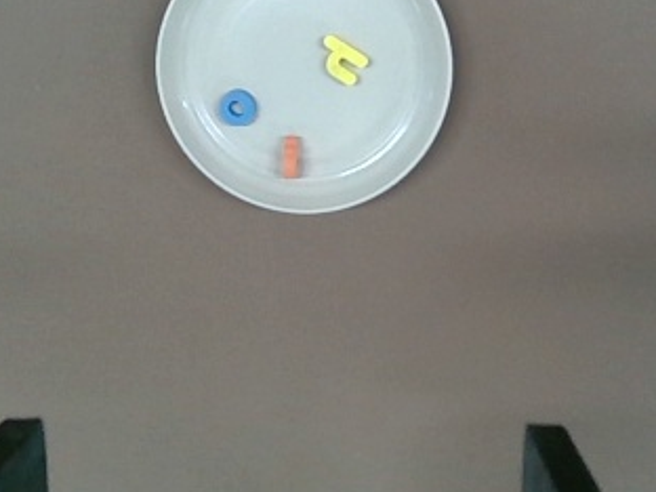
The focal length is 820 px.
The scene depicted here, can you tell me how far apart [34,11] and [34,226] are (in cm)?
15.9

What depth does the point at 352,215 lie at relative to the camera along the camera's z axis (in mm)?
595

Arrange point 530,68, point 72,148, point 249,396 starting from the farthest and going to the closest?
1. point 249,396
2. point 72,148
3. point 530,68

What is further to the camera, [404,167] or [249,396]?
[249,396]

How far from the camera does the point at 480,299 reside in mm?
612

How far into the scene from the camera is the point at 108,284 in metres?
0.627

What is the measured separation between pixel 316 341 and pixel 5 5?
0.332 m

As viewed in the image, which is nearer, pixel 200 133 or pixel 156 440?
pixel 200 133

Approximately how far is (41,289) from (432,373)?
12.02 inches

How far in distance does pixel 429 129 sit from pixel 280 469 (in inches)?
12.06

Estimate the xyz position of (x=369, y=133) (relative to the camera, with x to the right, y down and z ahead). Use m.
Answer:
(0.029, -0.080, 0.566)

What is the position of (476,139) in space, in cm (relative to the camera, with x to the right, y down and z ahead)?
(10.5, -7.6, 56.9)

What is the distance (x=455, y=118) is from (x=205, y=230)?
200 millimetres

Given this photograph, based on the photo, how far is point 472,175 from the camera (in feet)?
1.898

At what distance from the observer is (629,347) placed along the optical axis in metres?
0.619

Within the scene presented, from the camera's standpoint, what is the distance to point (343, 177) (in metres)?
0.574

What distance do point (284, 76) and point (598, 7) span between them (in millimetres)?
219

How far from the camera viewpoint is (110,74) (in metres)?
0.569

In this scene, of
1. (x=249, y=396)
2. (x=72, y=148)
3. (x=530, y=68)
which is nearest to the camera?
(x=530, y=68)

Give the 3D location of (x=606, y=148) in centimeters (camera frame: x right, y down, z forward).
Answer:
(19.7, -6.9, 56.5)

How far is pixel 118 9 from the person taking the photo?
1.809ft

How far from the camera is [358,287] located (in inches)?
24.22

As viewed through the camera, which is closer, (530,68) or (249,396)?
(530,68)
